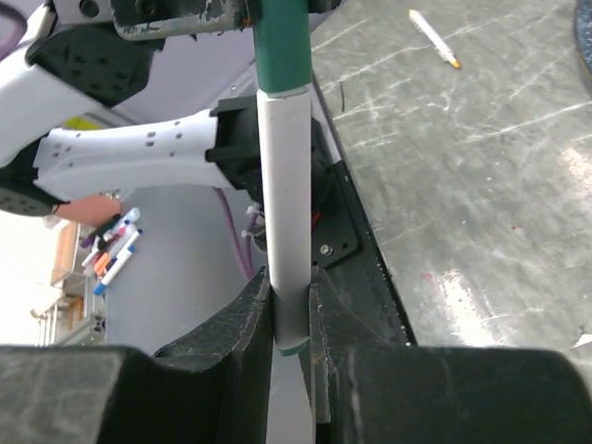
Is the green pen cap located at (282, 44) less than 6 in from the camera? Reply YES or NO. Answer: YES
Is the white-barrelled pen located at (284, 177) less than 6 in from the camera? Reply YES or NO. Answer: YES
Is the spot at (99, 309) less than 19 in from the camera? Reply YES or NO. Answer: NO
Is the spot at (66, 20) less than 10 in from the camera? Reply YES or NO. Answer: YES
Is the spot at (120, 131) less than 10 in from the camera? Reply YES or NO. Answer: NO
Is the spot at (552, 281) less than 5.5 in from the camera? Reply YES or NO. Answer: NO
